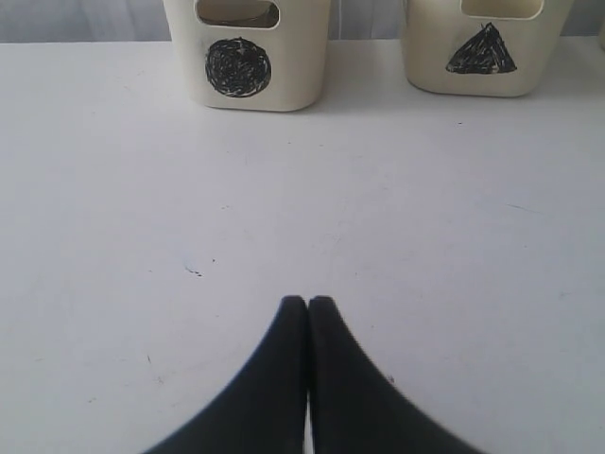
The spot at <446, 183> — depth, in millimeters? The depth is 412 mm.
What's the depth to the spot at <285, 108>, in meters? The camera is 0.499 m from the spot at <285, 108>.
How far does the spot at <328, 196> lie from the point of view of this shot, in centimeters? 39.7 cm.
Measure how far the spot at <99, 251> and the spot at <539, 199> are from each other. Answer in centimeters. I get 35.6 cm.
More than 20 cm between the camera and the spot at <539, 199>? yep
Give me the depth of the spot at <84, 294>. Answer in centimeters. It's roughly 31.3 cm from the lens.
